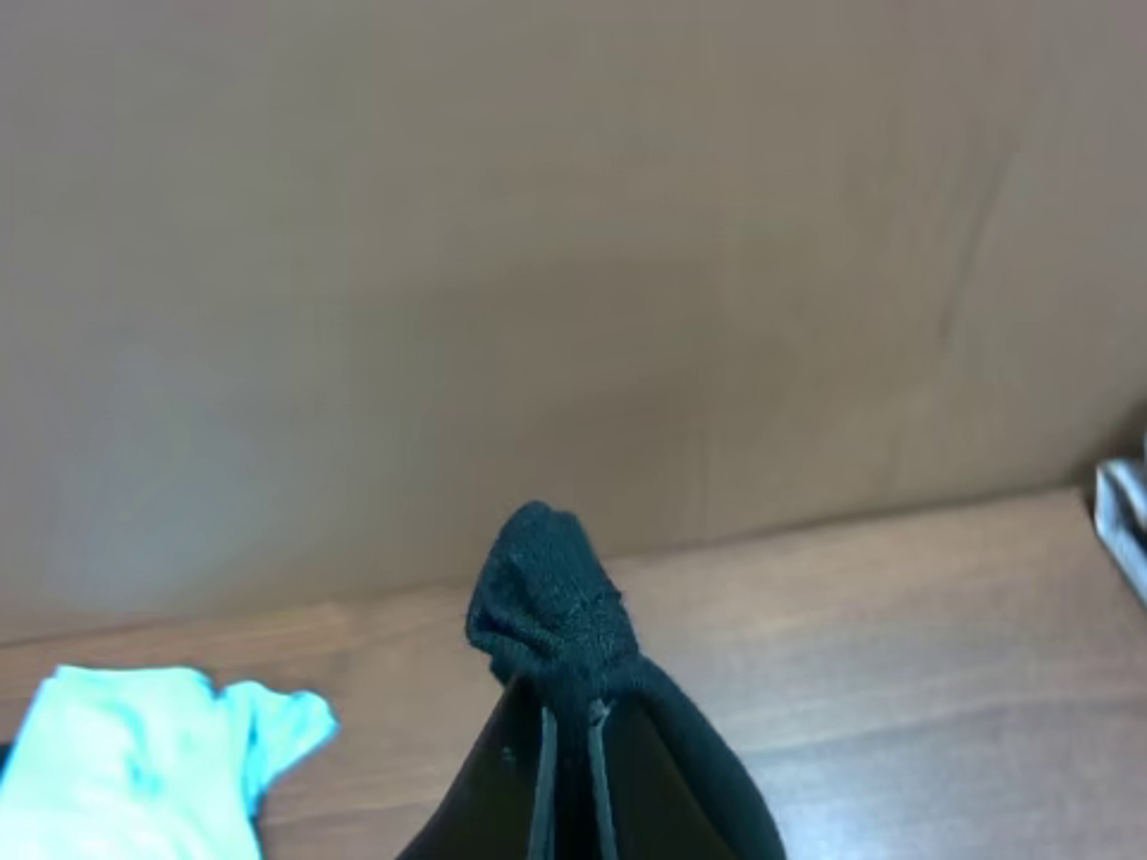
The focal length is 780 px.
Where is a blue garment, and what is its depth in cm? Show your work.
Position in the image: (151, 753)
Endpoints: (8, 763), (295, 763)
Span in the image = 295 - 8 = 287 px
Physical span ≈ 20.9 cm
Distance from the camera = focal length · physical span / span in the image = 780 · 20.9 / 287 = 56.8 cm
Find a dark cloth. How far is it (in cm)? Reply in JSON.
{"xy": [550, 622], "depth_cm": 10.3}
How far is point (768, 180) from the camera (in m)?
0.348
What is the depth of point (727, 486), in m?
0.558
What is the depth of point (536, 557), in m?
0.109
